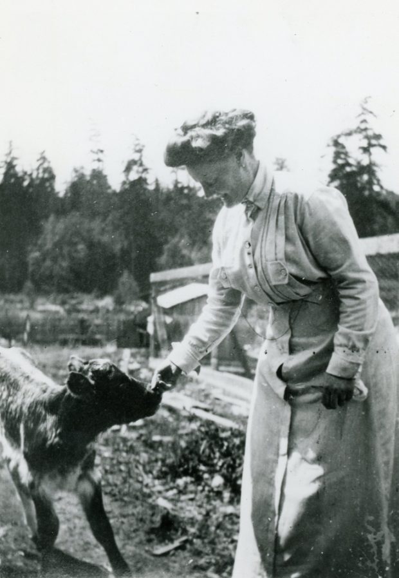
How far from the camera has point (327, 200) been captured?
7.51ft

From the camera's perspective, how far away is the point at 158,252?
10.0 feet

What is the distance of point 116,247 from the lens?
3037 millimetres

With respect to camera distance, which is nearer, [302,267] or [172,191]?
[302,267]

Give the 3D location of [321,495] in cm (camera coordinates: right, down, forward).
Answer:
(45, 76, 242)

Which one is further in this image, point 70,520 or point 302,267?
point 70,520

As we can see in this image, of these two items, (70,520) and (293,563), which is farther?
(70,520)

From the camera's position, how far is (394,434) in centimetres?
254

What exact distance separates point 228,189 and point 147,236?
69 cm

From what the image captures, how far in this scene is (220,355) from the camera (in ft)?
11.0

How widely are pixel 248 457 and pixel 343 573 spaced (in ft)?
1.86

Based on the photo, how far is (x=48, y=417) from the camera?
306 cm

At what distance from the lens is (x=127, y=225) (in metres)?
3.02

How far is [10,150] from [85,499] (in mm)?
1700

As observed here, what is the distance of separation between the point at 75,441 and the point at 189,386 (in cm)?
61

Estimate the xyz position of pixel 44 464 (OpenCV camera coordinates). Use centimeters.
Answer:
(-73, 82, 307)

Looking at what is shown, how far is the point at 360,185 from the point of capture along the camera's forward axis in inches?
115

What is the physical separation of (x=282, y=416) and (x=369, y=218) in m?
1.00

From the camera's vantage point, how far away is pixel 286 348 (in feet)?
8.17

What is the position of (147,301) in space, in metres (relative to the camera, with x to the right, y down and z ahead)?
(-0.25, 0.06, 3.12)

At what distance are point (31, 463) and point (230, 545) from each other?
40.2 inches
